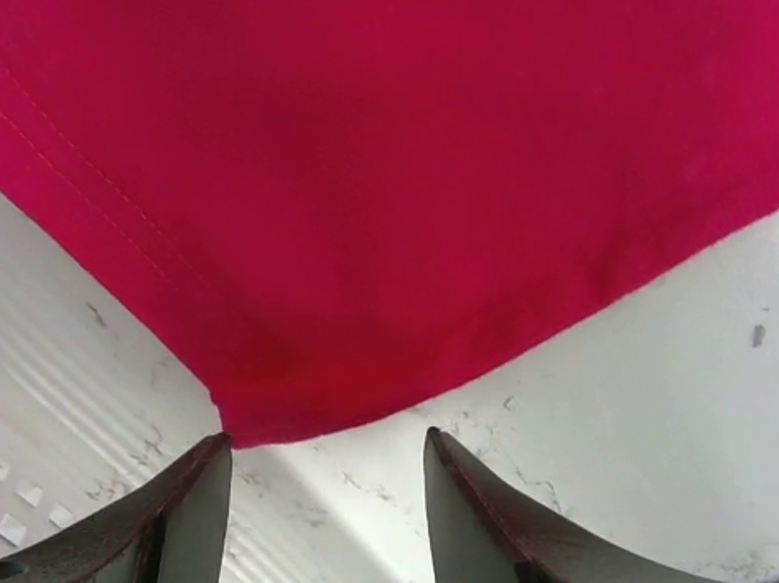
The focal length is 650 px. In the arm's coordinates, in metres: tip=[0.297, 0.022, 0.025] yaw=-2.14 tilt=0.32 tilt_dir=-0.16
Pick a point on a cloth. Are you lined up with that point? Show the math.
Cloth: pixel (358, 181)
Where the gripper would land: (333, 407)
Offset right in the picture ≈ 0.006 m
Offset up in the picture ≈ 0.057 m
Picture right, in the arm's axes = (cos(yaw), sin(yaw)) = (cos(-2.14), sin(-2.14)) = (-0.539, -0.842)
Picture up, in the arm's axes = (-sin(yaw), cos(yaw)) = (0.842, -0.539)
Move = offset right * picture right + offset up * picture up = 0.006 * (-0.539, -0.842) + 0.057 * (0.842, -0.539) = (0.045, -0.036) m
Goal = tip + move = (0.297, 0.022) + (0.045, -0.036) = (0.342, -0.014) m
Length of the move = sqrt(0.045^2 + (-0.036)^2) = 0.058 m
Lined up (within 0.02 m)? 0.058 >= 0.02, so no
